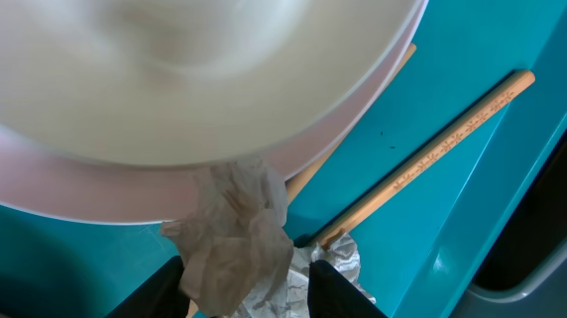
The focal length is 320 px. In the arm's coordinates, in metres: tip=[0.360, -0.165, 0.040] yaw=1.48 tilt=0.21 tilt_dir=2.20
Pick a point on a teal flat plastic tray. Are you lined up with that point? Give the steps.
Teal flat plastic tray: at (498, 30)
Going straight down, the gripper lands at: (247, 273)
Error right in the image: about 0.107 m
Error up in the image: about 0.073 m
Image right, in the arm's axes = (cos(yaw), sin(yaw)) = (cos(1.48), sin(1.48)) = (0.091, 0.996)
Image up, in the arm's axes = (-sin(yaw), cos(yaw)) = (-0.996, 0.091)
Move = error right * image right + error up * image up = 0.107 * (0.091, 0.996) + 0.073 * (-0.996, 0.091) = (-0.063, 0.113) m
New position = tip + move = (0.360, -0.165) + (-0.063, 0.113) = (0.297, -0.052) m
Length of the move = sqrt((-0.063)^2 + 0.113^2) = 0.129 m
Lined up (within 0.02 m)? 0.129 >= 0.02, so no
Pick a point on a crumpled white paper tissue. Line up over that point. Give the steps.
Crumpled white paper tissue: at (230, 248)
Going straight down, the gripper lands at: (247, 273)
Error right in the image: about -0.006 m
Error up in the image: about 0.015 m
Image right, in the arm's axes = (cos(yaw), sin(yaw)) = (cos(1.48), sin(1.48)) = (0.091, 0.996)
Image up, in the arm's axes = (-sin(yaw), cos(yaw)) = (-0.996, 0.091)
Move = error right * image right + error up * image up = -0.006 * (0.091, 0.996) + 0.015 * (-0.996, 0.091) = (-0.015, -0.005) m
New position = tip + move = (0.360, -0.165) + (-0.015, -0.005) = (0.345, -0.170) m
Length of the move = sqrt((-0.015)^2 + (-0.005)^2) = 0.016 m
Already lined up (within 0.02 m)? 0.016 < 0.02, so yes
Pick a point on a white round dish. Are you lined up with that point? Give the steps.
White round dish: at (180, 79)
Going straight down, the gripper lands at: (247, 273)
Error right in the image: about -0.019 m
Error up in the image: about 0.054 m
Image right, in the arm's axes = (cos(yaw), sin(yaw)) = (cos(1.48), sin(1.48)) = (0.091, 0.996)
Image up, in the arm's axes = (-sin(yaw), cos(yaw)) = (-0.996, 0.091)
Move = error right * image right + error up * image up = -0.019 * (0.091, 0.996) + 0.054 * (-0.996, 0.091) = (-0.056, -0.014) m
New position = tip + move = (0.360, -0.165) + (-0.056, -0.014) = (0.304, -0.179) m
Length of the move = sqrt((-0.056)^2 + (-0.014)^2) = 0.058 m
Lined up (within 0.02 m)? 0.058 >= 0.02, so no
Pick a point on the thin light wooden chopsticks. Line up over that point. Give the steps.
Thin light wooden chopsticks: at (448, 139)
Going straight down, the gripper lands at: (247, 273)
Error right in the image: about 0.091 m
Error up in the image: about 0.029 m
Image right, in the arm's axes = (cos(yaw), sin(yaw)) = (cos(1.48), sin(1.48)) = (0.091, 0.996)
Image up, in the arm's axes = (-sin(yaw), cos(yaw)) = (-0.996, 0.091)
Move = error right * image right + error up * image up = 0.091 * (0.091, 0.996) + 0.029 * (-0.996, 0.091) = (-0.021, 0.093) m
New position = tip + move = (0.360, -0.165) + (-0.021, 0.093) = (0.339, -0.072) m
Length of the move = sqrt((-0.021)^2 + 0.093^2) = 0.095 m
Already lined up (within 0.02 m)? 0.095 >= 0.02, so no
